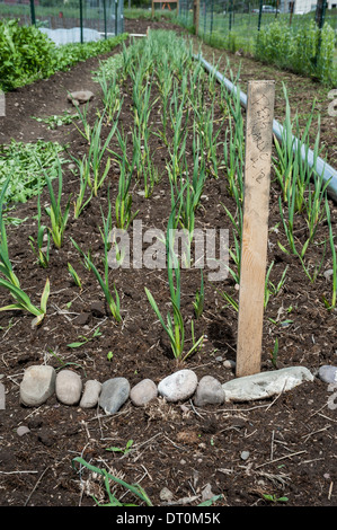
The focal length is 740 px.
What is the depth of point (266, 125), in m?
1.031
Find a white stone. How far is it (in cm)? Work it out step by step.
Position in the image: (265, 383)
Edge pixels: (224, 394), (311, 373)
Apparent size = √((311 - 224)² + (394 - 373)²) = 89 px
Actual size ≈ 13.6 cm
Distance from the camera = focal length · actual size / apparent size = 740 · 13.6 / 89 = 113.1 cm
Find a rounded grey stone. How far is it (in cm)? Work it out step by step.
Position in the image: (37, 385)
Edge pixels: (26, 405), (47, 367)
Apparent size = √((47 - 26)² + (405 - 367)²) = 43 px
Actual size ≈ 6.8 cm
Distance from the camera = focal length · actual size / apparent size = 740 · 6.8 / 43 = 117.0 cm
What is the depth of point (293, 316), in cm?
130.5
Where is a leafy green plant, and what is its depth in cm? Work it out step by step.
Position in the image: (175, 301)
Edge pixels: (173, 210), (178, 361)
Apparent size = √((178 - 173)² + (361 - 210)²) = 151 px
Actual size ≈ 23.8 cm
Distance from the camera = focal length · actual size / apparent size = 740 · 23.8 / 151 = 116.6 cm
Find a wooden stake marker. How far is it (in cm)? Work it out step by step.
Position in the image: (254, 223)
Edge pixels: (247, 374), (260, 81)
Apparent size = √((260 - 247)² + (374 - 81)²) = 293 px
Actual size ≈ 42.6 cm
Distance from the camera = focal length · actual size / apparent size = 740 · 42.6 / 293 = 107.6 cm
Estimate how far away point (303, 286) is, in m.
1.383
